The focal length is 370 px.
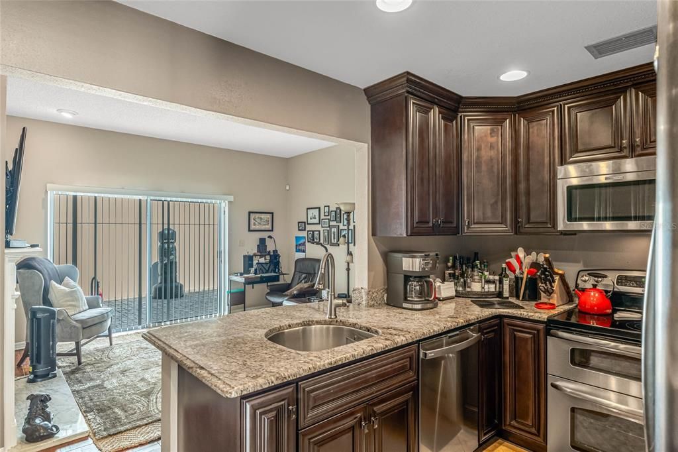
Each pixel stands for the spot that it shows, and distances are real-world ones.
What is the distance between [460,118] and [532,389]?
2033 mm

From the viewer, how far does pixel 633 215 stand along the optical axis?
7.88ft

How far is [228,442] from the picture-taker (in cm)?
147

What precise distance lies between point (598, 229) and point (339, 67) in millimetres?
2062

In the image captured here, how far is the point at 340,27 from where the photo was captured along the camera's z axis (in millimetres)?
1925

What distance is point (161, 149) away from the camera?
5.60 meters

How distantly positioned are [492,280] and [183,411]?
95.9 inches

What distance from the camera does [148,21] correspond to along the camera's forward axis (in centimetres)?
182

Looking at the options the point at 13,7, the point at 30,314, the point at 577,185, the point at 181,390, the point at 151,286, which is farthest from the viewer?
the point at 151,286

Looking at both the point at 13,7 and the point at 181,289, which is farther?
the point at 181,289

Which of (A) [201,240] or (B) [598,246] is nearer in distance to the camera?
(B) [598,246]

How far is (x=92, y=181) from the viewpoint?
16.4 feet

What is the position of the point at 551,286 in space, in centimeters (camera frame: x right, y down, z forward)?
(159, 45, 278)

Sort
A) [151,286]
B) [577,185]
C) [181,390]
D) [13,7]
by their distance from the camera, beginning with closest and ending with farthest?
[13,7] → [181,390] → [577,185] → [151,286]

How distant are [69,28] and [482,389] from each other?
2.98 m

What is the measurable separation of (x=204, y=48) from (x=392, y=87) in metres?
1.26

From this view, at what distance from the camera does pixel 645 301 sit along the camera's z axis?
38 centimetres

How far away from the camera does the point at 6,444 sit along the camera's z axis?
2504mm

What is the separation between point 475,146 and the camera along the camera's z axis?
9.83ft

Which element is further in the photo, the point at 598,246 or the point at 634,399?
the point at 598,246

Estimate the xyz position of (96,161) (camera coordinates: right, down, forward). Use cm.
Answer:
(-329, -88, 504)

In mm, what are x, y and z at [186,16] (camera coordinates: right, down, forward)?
(-755, -1033, 1835)

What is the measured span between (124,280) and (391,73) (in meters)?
4.89
